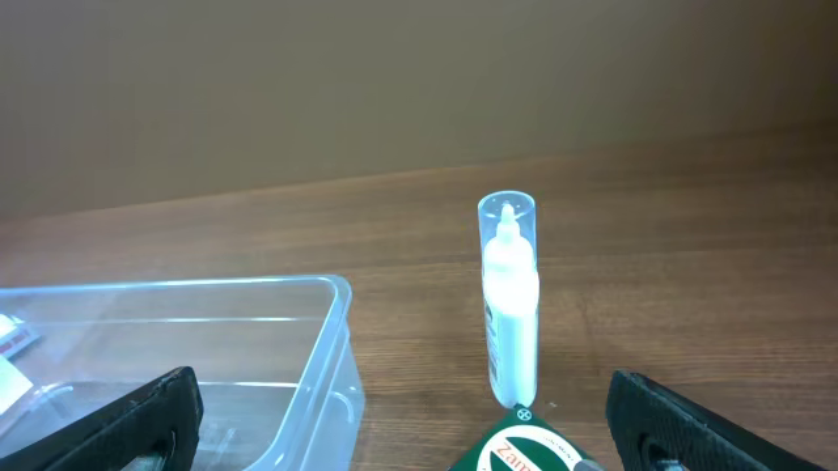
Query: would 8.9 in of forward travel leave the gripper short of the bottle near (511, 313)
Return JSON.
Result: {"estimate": false}
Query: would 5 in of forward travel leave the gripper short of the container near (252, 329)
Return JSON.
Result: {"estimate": true}
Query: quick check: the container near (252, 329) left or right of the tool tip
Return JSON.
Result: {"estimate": "left"}
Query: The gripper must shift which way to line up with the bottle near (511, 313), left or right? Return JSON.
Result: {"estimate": "right"}
